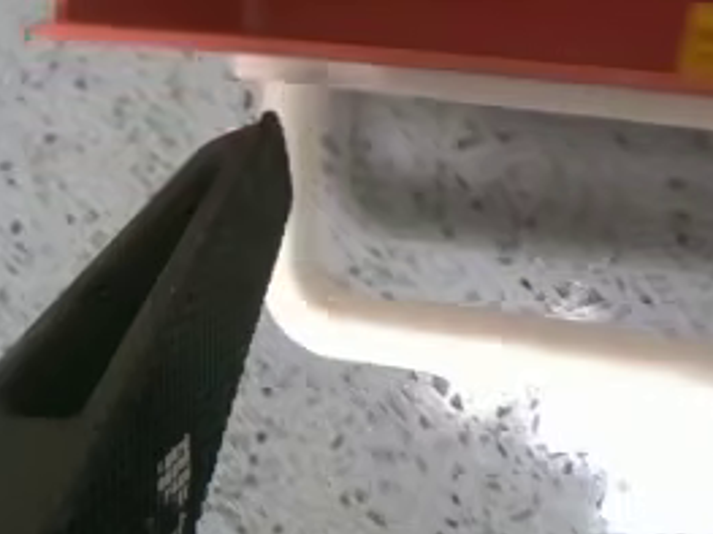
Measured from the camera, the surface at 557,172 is 18 cm away.
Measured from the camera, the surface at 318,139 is 19 cm away.
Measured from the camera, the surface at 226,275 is 11 cm away.
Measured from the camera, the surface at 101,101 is 21 cm away.
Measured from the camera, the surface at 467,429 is 20 cm away.
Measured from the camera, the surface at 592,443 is 20 cm away.
